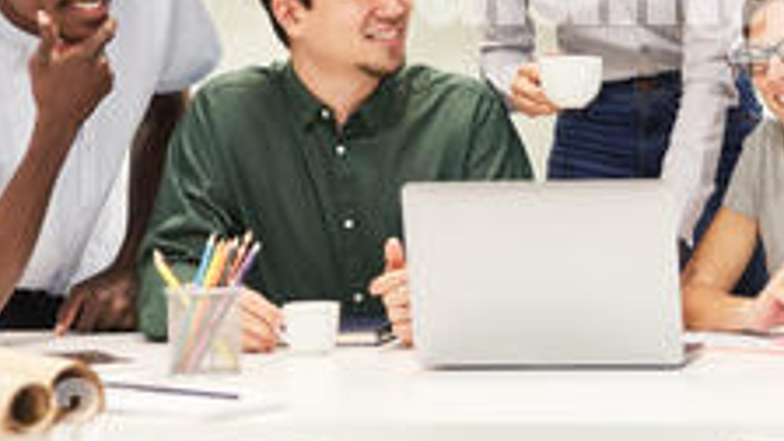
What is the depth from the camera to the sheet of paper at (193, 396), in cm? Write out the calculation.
Opposite edges: (104, 393), (283, 405)
True size across the line of sight: about 16.4 cm
Apparent size = sqrt((283 - 104)^2 + (405 - 393)^2) = 179 px
Focal length: about 1700 px
Depth = focal length * true size / apparent size = 1700 * 16.4 / 179 = 155.8 cm
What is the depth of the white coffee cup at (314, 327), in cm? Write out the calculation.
Opposite edges: (282, 326), (339, 326)
True size across the line of sight: about 6.2 cm
Apparent size = 339 - 282 = 57 px
Depth = focal length * true size / apparent size = 1700 * 6.2 / 57 = 184.9 cm
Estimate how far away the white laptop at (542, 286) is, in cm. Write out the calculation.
Opposite edges: (405, 271), (680, 271)
True size across the line of sight: about 27.6 cm
Apparent size = 680 - 405 = 275 px
Depth = focal length * true size / apparent size = 1700 * 27.6 / 275 = 170.6 cm
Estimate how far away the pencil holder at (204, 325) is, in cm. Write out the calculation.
Opposite edges: (204, 288), (204, 374)
True size across the line of sight: about 8.8 cm
Apparent size = 374 - 288 = 86 px
Depth = focal length * true size / apparent size = 1700 * 8.8 / 86 = 174.0 cm
